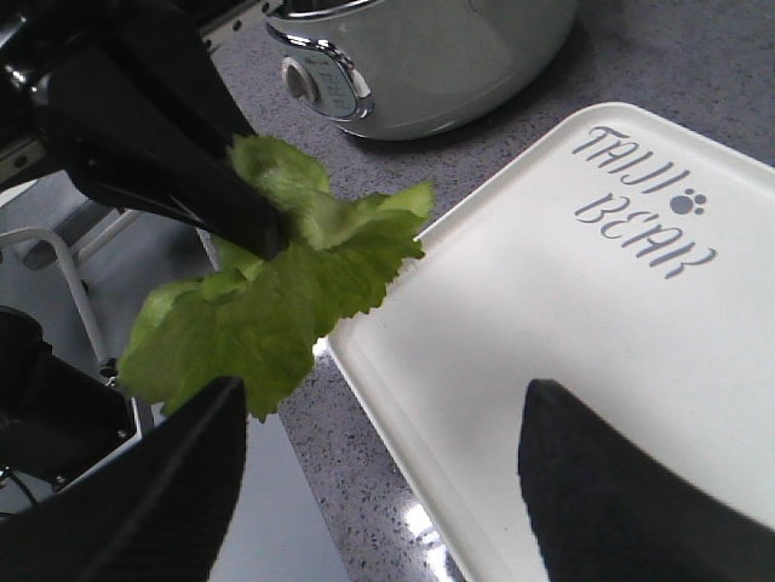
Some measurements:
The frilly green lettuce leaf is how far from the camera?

In camera coordinates, the frilly green lettuce leaf has a depth of 21.4 cm.

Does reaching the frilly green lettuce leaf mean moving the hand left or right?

The lateral correction needed for the frilly green lettuce leaf is to the left.

